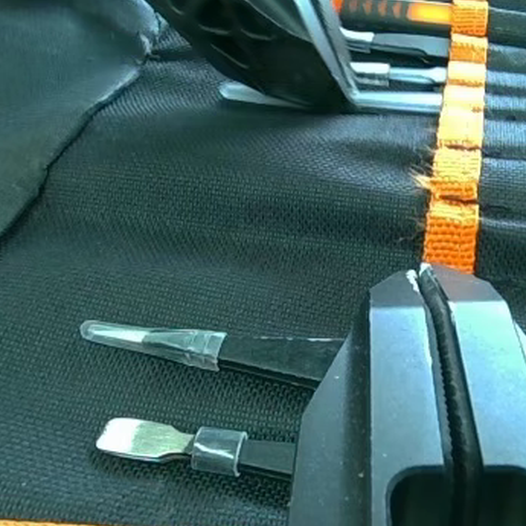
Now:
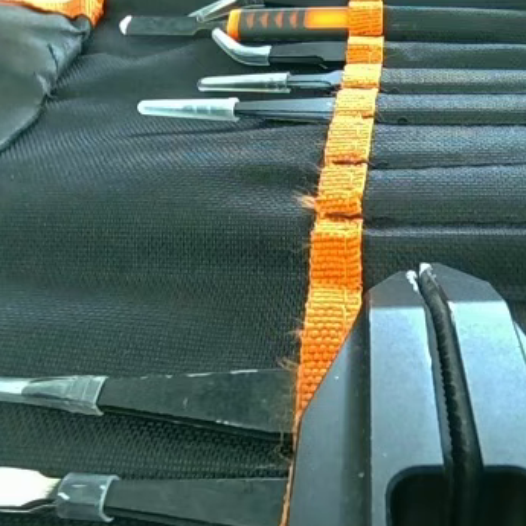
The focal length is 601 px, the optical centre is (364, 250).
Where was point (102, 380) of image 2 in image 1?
[223, 336]
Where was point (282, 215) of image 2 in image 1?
[395, 192]
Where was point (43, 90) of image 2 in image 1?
[145, 50]
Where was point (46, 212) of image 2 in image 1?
[153, 164]
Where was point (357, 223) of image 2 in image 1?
[473, 209]
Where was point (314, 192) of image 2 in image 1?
[429, 173]
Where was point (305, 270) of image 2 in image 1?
[419, 250]
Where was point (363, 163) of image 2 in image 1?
[477, 150]
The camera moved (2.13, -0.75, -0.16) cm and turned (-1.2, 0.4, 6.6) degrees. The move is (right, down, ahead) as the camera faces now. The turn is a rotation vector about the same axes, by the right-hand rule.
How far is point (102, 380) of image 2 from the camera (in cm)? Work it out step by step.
In image 1: (223, 336)
Lens distortion: small
Corrected for the turn = (223, 336) rotated by (1.2, -0.4, -6.6) degrees = (229, 339)
Parallax in x = 229 - 102 = 127 px
Pixels from centre = 229 - 364 = -135 px
Depth = (focal length * move right - pixels from centre * move ahead) / parallax = (601 * 2.13 - (-135) * (-0.16)) / 127 = (1280.13 - 21.6) / 127 = 1258.53 / 127 = 9.9 cm
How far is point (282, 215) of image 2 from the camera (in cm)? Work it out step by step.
In image 1: (395, 192)
Lens distortion: small
Corrected for the turn = (395, 192) rotated by (1.2, -0.4, -6.6) degrees = (383, 176)
Parallax in x = 383 - 282 = 101 px
Pixels from centre = 383 - 364 = 19 px
Depth = (focal length * move right - pixels from centre * move ahead) / parallax = (601 * 2.13 - 19 * (-0.16)) / 101 = (1280.13 - (-3.04)) / 101 = 1283.17 / 101 = 12.7 cm
